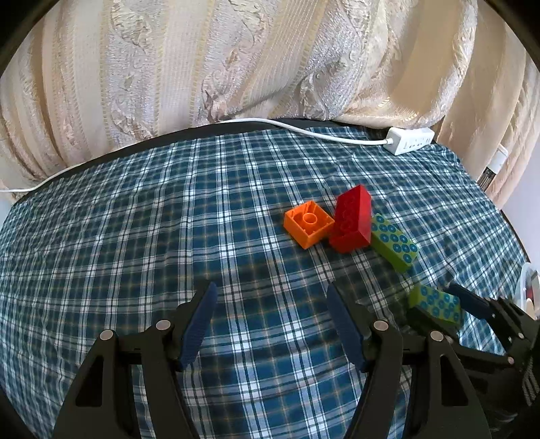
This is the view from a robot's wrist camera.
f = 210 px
With a barrier placed midway between the white power strip and the orange brick at pixel (309, 228), which side of it in the image, right or left, would the arm reach to grab the white power strip?
right
If you walked around to the far side and faced the camera, would the orange brick at pixel (309, 228) be on your right or left relative to the white power strip?
right
